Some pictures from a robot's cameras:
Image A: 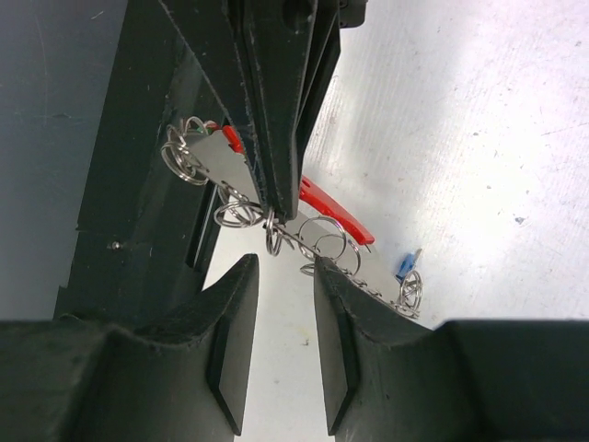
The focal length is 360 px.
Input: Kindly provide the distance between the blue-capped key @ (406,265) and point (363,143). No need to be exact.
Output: 10 cm
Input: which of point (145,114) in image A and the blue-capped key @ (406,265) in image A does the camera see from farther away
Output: point (145,114) in image A
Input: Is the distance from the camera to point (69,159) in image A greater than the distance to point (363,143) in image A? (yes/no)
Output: yes
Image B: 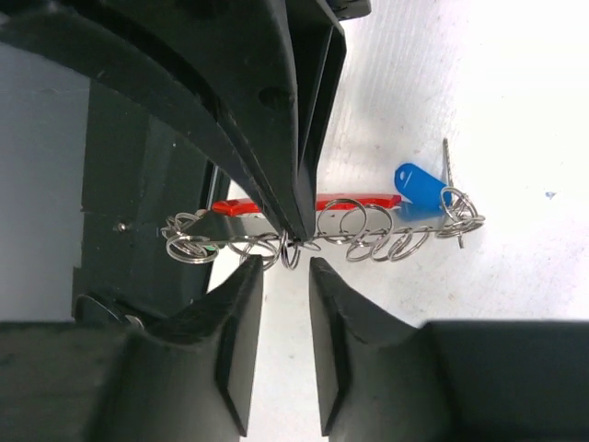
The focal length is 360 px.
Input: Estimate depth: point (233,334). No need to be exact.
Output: 8 cm
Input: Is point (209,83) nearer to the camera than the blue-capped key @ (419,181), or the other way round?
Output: point (209,83)
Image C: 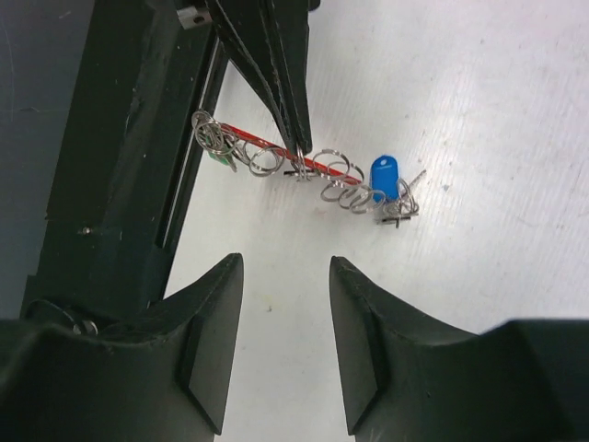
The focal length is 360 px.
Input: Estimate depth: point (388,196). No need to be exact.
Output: 31 cm
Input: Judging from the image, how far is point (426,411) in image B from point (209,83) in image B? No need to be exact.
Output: 7 cm
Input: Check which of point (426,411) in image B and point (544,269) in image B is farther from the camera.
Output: point (544,269) in image B
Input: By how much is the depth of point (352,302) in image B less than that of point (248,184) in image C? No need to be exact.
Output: 25 cm
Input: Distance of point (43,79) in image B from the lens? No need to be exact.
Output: 35 cm
